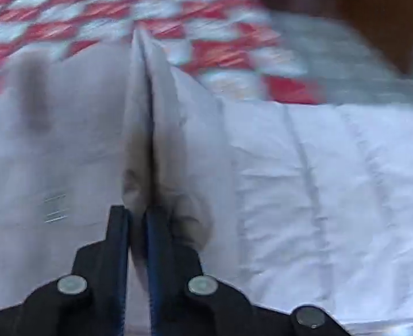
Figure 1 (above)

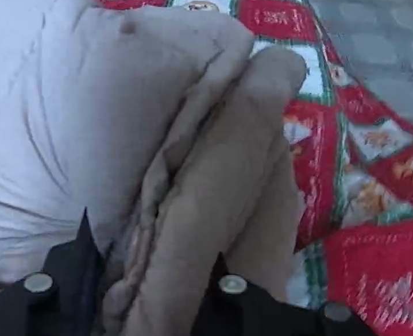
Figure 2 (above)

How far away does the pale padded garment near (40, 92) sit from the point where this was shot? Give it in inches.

~4.6 in

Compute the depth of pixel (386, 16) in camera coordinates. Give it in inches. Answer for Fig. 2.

~53.9 in

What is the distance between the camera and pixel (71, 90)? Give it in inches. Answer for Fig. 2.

~4.4 in

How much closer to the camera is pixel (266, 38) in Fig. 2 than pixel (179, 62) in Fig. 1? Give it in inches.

5.0 in

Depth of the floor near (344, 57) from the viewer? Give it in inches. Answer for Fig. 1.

~72.2 in

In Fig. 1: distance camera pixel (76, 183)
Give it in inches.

~11.0 in

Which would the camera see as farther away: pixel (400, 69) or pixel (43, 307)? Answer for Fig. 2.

Pixel (400, 69)

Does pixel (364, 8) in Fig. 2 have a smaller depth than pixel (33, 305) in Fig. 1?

No

